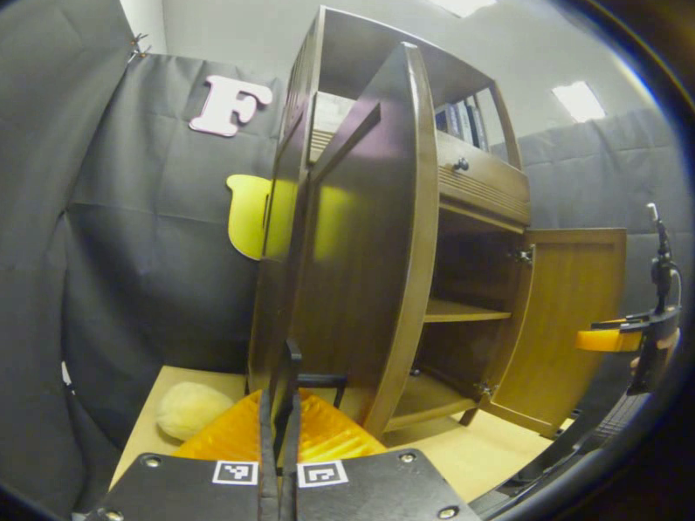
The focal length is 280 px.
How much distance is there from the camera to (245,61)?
3.270ft

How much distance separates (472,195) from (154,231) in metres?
0.83

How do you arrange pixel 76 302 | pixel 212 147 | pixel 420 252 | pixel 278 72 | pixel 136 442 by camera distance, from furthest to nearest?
pixel 278 72
pixel 212 147
pixel 76 302
pixel 136 442
pixel 420 252

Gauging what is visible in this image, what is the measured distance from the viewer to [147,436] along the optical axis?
0.37 metres

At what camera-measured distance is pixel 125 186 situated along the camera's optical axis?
1.970ft

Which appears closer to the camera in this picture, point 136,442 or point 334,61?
point 136,442

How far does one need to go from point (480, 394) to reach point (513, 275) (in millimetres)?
355

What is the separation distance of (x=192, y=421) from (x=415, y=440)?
54.4 centimetres

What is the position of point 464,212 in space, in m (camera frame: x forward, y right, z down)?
(0.546, 0.253, -0.109)

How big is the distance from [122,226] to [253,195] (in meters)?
0.44

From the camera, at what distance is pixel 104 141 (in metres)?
0.55

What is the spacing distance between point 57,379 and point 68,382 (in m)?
0.05

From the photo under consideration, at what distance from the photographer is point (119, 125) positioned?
1.882 ft

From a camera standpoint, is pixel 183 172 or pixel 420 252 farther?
pixel 183 172

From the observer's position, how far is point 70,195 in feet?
1.61

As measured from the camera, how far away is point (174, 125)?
27.27 inches

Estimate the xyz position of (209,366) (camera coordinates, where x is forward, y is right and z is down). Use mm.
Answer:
(721, -403, 380)

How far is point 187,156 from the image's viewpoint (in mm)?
719

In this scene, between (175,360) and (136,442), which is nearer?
(136,442)

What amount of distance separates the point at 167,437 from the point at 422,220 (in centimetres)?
68.2

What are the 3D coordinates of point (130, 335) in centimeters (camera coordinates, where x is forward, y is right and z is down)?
(60.0, -60.8, 26.2)

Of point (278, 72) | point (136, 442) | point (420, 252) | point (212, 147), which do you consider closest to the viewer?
point (420, 252)

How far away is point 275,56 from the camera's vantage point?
1.06 m
